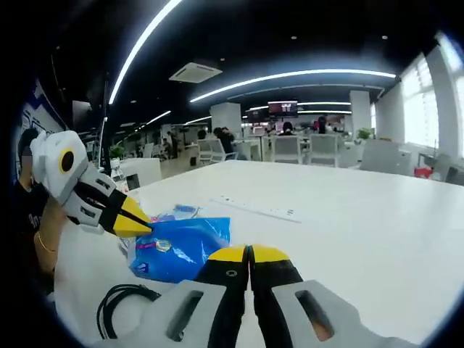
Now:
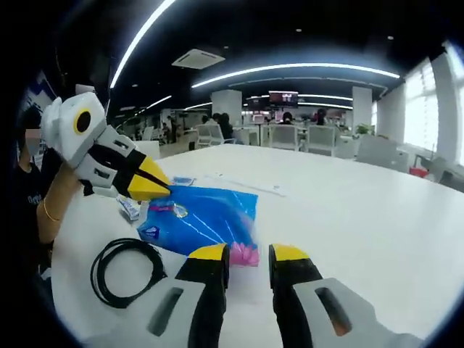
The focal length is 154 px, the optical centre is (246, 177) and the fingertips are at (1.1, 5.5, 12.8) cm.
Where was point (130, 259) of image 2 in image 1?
[132, 306]
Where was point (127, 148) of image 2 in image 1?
[109, 187]
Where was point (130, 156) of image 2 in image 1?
[112, 196]
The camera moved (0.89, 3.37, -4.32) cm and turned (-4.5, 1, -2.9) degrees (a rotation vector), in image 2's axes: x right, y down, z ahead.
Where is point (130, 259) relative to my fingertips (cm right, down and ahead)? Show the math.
Same point in image 1: (132, 306)
Lens distortion: too large to triangulate
Depth ≈ 16.4 cm
Right of the camera ≈ -18.4 cm
Down from the camera ≈ 13.1 cm
From the fingertips = (right, down, depth) - fingertips = (-18.4, 13.1, 16.4) - (1.1, 5.5, 12.8) = (-19.5, 7.6, 3.6) cm
Between the fingers? no
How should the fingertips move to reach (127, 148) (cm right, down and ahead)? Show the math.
Same point in image 1: (109, 187)
Lens distortion: too large to triangulate
Depth ≈ 14.3 cm
Right of the camera ≈ -14.4 cm
Down from the camera ≈ -3.5 cm
From the fingertips = (right, down, depth) - fingertips = (-14.4, -3.5, 14.3) - (1.1, 5.5, 12.8) = (-15.5, -9.0, 1.5) cm
Between the fingers? no
